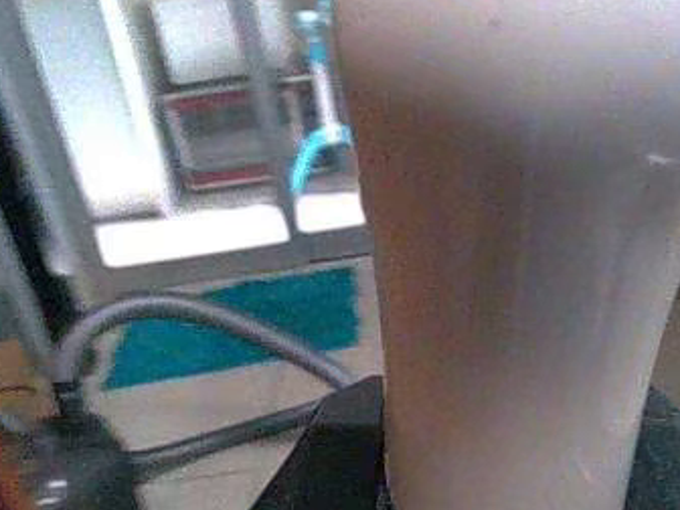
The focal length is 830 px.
[request] Depth reading at the surface at column 486, row 464?
A: 0.122 metres
B: 0.529 metres
C: 0.059 metres
D: 0.254 metres
[reply] C
[request] Give me the depth of the surface at column 338, row 456.
A: 0.070 metres
B: 0.034 metres
[reply] A
[request] Could you estimate how far the surface at column 357, row 480 is from the camera?
A: 0.101 metres
B: 0.067 metres
[reply] B
[request] Please identify which of the surface at column 401, row 413 and the surface at column 57, row 500 is nearest the camera.
A: the surface at column 401, row 413
B: the surface at column 57, row 500
[reply] A
[request] How far from the camera would you say the surface at column 470, row 476 is?
A: 0.060 metres
B: 0.108 metres
[reply] A
